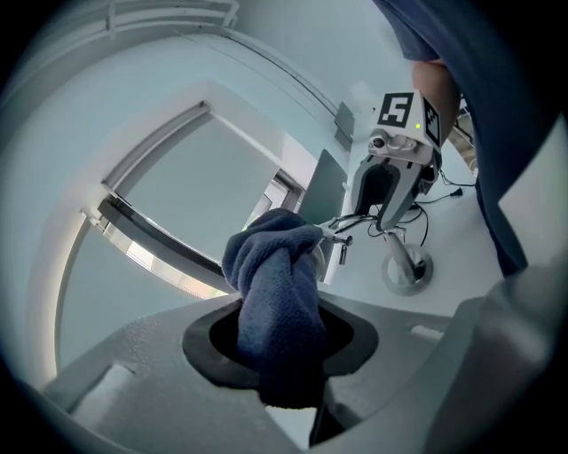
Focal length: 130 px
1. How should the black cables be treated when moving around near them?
Avoid snagging or pulling them.
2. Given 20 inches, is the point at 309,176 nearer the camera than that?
Nope.
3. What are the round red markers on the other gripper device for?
Its markers are square and black-and-white, not round and red.
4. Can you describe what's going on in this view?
A gripper in the foreground holds a bunched-up piece of fabric in a pale room seen through a fisheye lens. On the right, a person in dark clothing is next to another gripper device with black-and-white square markers on it. Loose black cables lie on the white surface nearby.
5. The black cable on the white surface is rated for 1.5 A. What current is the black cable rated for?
1.5 A
